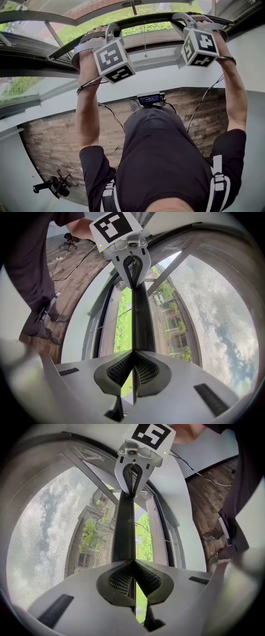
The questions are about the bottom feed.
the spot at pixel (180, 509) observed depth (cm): 59.1
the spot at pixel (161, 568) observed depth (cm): 6.6
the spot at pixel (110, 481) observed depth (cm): 37.7
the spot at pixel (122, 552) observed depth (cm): 11.0
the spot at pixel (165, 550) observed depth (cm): 28.4
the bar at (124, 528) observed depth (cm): 12.6
